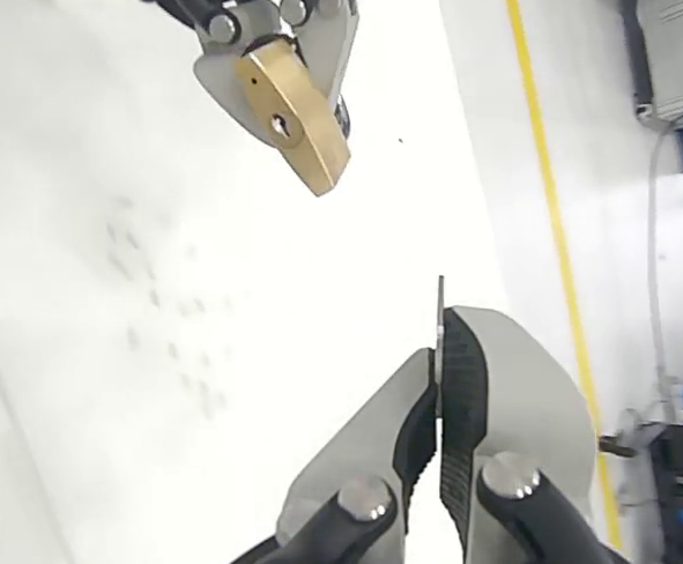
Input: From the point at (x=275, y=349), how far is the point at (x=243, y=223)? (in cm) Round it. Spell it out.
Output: Eight centimetres.
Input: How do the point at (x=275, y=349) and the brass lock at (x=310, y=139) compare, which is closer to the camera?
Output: The brass lock at (x=310, y=139).
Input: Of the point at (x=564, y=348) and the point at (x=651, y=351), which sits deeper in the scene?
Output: The point at (x=651, y=351).
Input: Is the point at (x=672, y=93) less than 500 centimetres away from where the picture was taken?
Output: Yep.
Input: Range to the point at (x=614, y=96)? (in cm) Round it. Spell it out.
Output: Two hundred forty-one centimetres.
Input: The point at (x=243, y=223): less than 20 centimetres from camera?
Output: Nope.
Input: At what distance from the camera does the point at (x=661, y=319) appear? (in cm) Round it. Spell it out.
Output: Two hundred fifty-five centimetres.
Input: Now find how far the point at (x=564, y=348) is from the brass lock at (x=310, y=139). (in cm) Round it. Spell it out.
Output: One hundred ninety-three centimetres.
